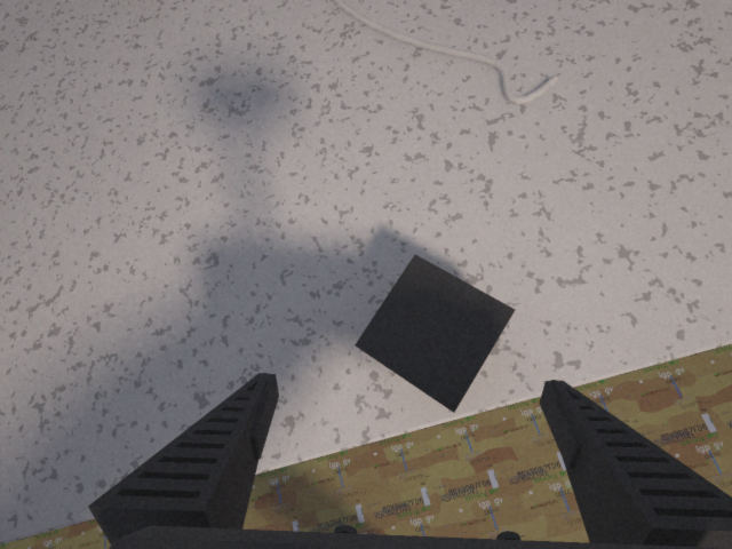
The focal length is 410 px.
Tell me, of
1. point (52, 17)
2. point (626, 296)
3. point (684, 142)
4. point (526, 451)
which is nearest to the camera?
point (626, 296)

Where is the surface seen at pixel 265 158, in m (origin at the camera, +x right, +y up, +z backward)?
(-0.084, 0.098, -0.341)

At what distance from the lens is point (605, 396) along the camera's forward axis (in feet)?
3.189

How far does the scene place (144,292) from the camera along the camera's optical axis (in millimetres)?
322

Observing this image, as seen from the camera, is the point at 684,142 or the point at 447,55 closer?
the point at 684,142

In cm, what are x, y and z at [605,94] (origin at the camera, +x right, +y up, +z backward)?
(17.8, 13.4, -30.2)

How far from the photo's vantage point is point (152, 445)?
0.282 metres

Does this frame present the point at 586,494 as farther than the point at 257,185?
No

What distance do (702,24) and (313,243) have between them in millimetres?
336

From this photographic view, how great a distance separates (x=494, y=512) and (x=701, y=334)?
876 mm

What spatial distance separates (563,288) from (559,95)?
153mm

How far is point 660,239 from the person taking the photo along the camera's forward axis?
0.262 meters

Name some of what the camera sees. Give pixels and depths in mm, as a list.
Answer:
- cube [435,331]: 211 mm

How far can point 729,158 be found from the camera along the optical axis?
0.270 meters

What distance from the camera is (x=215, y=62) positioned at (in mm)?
388

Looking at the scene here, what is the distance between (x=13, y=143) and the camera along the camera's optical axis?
405mm

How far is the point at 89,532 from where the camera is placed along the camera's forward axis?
43.25 inches

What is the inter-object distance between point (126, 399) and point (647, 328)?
1.168 ft
